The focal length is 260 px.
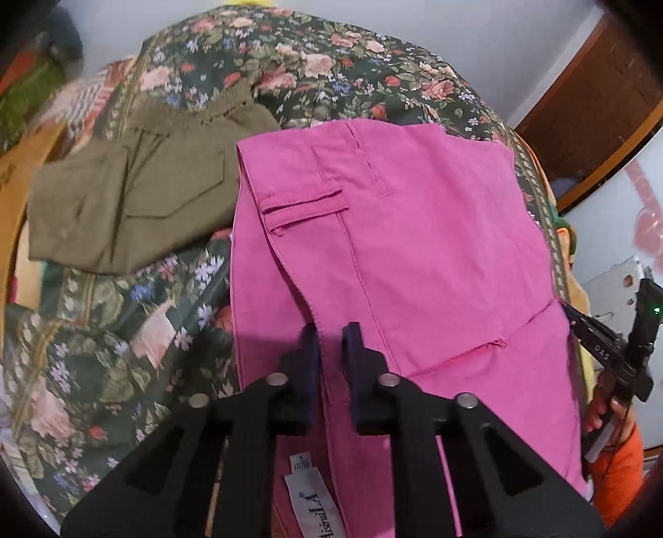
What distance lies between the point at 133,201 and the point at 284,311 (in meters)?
0.215

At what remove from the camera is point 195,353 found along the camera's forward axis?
120 millimetres

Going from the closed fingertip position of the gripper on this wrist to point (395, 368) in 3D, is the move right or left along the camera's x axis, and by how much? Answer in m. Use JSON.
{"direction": "right", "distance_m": 0.032}

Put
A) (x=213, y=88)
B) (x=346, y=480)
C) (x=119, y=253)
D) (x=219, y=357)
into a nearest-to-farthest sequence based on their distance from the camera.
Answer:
(x=346, y=480) → (x=219, y=357) → (x=119, y=253) → (x=213, y=88)

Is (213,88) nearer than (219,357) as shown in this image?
No

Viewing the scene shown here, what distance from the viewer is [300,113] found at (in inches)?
8.51

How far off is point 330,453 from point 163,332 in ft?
0.410

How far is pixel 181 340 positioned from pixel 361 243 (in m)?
0.114

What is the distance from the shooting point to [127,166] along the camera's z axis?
0.641ft

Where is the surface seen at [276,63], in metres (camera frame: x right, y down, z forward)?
(-0.082, -0.295, 0.276)

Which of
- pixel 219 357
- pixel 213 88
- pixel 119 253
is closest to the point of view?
pixel 219 357

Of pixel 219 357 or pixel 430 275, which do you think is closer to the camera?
pixel 219 357

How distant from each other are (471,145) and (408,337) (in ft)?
0.664

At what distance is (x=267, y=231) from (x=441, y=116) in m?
0.326

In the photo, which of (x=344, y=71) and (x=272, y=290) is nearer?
(x=272, y=290)

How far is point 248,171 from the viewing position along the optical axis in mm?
135

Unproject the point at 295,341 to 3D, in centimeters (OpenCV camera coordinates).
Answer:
(-1.8, 3.6, 11.5)

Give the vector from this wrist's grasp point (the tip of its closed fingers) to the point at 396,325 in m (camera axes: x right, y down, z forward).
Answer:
(0.034, -0.003, 0.002)

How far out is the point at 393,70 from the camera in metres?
0.339

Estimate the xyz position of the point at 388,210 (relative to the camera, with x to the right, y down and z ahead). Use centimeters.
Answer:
(3.4, -3.4, 15.2)

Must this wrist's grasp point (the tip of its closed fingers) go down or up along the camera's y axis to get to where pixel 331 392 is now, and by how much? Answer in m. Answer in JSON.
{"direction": "down", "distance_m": 0.023}

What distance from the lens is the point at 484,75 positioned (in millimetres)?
1170

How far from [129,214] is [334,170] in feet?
0.687

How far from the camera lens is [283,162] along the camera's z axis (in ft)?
0.471

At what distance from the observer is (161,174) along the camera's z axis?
206 millimetres

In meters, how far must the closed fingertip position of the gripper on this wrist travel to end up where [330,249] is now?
0.044

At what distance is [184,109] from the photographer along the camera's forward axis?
243 millimetres
